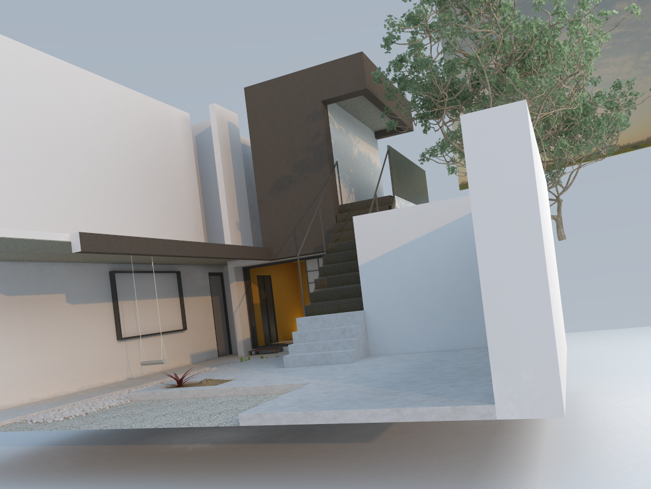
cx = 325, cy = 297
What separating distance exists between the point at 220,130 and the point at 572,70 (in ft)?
24.3

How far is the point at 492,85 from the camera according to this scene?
33.2ft

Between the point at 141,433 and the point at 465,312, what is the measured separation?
5331 mm

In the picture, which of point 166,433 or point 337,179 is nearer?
point 166,433

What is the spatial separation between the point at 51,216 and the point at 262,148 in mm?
4555

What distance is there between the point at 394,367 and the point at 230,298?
7.36 m

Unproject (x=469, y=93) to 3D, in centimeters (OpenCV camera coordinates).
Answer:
(265, -375, 1031)

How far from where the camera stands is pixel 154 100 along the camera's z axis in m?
12.2

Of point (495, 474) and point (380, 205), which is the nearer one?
point (495, 474)

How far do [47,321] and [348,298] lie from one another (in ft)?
16.1

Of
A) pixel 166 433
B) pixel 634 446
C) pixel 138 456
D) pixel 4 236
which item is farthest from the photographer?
pixel 166 433

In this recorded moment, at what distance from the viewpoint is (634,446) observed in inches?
209

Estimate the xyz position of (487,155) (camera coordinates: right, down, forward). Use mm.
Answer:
(1229, -1081, 4263)

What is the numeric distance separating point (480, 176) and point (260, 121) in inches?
339

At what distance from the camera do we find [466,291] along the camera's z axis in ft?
27.3

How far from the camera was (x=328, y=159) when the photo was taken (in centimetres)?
1143

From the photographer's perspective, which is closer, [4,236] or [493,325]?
[493,325]

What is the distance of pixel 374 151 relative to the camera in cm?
1445

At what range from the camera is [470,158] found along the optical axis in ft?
14.2

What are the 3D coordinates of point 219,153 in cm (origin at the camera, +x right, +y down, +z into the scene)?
(-242, -329, 1281)

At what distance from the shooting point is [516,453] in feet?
18.0

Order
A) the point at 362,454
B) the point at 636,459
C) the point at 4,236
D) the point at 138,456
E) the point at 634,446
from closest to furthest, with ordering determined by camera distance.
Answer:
the point at 636,459 < the point at 634,446 < the point at 362,454 < the point at 4,236 < the point at 138,456

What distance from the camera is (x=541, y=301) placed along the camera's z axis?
163 inches
